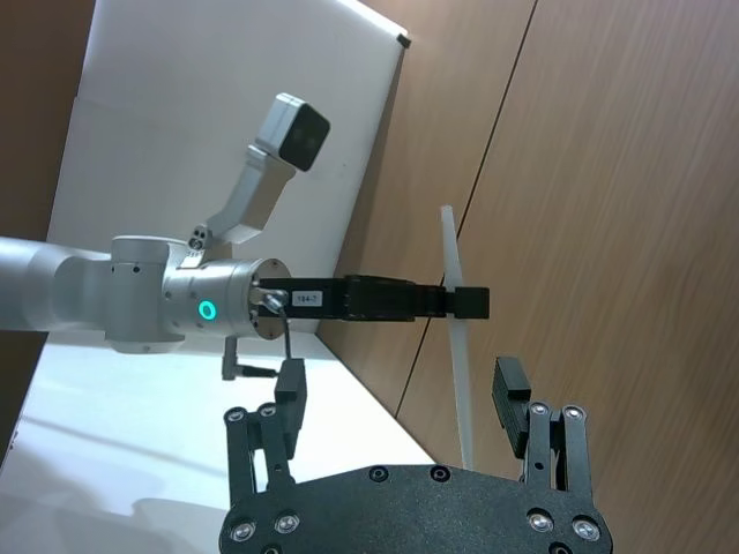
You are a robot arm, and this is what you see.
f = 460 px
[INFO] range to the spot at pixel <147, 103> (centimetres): 84
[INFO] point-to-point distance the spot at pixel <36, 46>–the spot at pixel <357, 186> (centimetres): 62
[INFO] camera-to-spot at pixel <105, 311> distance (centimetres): 36
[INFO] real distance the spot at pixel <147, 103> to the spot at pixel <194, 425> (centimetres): 60
